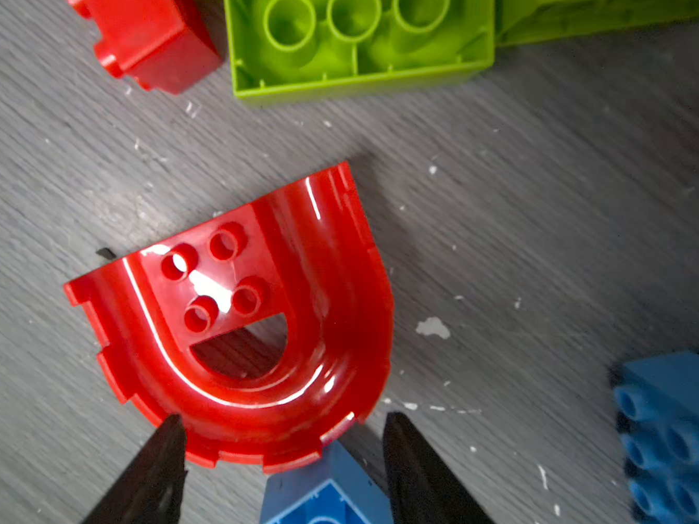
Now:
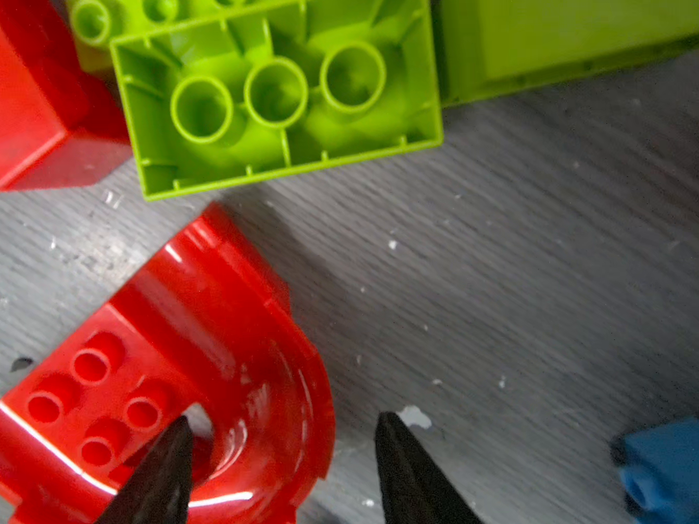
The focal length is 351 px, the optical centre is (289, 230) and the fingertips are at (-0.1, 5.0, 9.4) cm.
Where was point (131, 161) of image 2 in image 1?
[216, 70]
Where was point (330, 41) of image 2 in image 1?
out of view
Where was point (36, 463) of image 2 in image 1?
[133, 316]
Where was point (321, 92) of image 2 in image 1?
[392, 14]
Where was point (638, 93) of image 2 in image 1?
[671, 48]
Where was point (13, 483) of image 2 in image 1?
[110, 324]
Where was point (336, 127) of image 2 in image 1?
[395, 55]
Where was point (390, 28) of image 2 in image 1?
out of view
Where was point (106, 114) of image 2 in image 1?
[199, 26]
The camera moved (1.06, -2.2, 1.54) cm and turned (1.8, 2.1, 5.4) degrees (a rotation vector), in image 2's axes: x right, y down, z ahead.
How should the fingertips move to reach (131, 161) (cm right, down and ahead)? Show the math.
Match in image 1: (216, 70)
Lens distortion: small, but non-square pixels can throw off triangulation
Depth by eye ~ 9.7 cm
Right of the camera = (x - centre x) * depth / focal length = (131 - 289) * 9.7 / 351 = -4.4 cm
Down from the camera = (y - centre y) * depth / focal length = (161 - 230) * 9.7 / 351 = -1.9 cm
From the fingertips = (right, down, depth) - fingertips = (-4.4, -1.9, 9.7) - (-0.1, 5.0, 9.4) = (-4.3, -6.9, 0.3) cm
If I closed now, would that point be between the fingertips? no
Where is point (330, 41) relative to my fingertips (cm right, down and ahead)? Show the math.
Match in image 1: out of view, so can't triangulate
Depth by eye ~ 8.3 cm
Right of the camera ~ 1.0 cm
Down from the camera ~ -4.2 cm
From the fingertips = (right, down, depth) - fingertips = (1.0, -4.2, 8.3) - (-0.1, 5.0, 9.4) = (1.1, -9.2, -1.1) cm
If I closed now, would that point be between the fingertips? no
